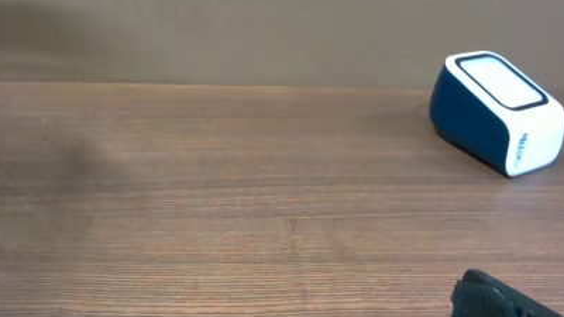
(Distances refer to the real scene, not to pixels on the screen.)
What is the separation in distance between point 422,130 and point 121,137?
1.139 ft

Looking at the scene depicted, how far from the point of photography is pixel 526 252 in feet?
1.297

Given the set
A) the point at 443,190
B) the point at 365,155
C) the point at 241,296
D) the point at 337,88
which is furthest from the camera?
the point at 337,88

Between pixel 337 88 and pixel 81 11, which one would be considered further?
pixel 337 88

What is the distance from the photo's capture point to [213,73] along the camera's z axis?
0.617 m

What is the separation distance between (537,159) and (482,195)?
8.3 centimetres

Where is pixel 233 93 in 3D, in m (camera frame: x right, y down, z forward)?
(-0.066, -0.086, 0.604)

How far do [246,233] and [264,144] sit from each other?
145 mm

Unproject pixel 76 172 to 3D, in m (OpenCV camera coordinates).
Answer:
(-0.198, 0.014, 0.420)

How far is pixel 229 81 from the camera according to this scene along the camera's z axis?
62.6 centimetres

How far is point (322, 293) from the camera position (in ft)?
1.088

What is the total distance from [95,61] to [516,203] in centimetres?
51.3

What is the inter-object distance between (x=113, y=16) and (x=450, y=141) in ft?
1.422

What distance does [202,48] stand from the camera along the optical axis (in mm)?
595

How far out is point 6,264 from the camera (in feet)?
1.033

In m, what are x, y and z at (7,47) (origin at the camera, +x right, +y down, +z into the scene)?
(-0.363, -0.148, 0.558)

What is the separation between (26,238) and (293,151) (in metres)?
0.272

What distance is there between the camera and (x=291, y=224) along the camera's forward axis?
39.2 cm

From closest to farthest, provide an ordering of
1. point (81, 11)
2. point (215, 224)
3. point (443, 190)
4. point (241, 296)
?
1. point (241, 296)
2. point (215, 224)
3. point (443, 190)
4. point (81, 11)

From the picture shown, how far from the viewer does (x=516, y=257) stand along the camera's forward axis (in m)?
0.389

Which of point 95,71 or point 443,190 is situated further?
point 95,71

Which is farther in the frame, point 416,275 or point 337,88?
point 337,88

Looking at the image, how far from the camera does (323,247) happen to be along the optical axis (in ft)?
1.223
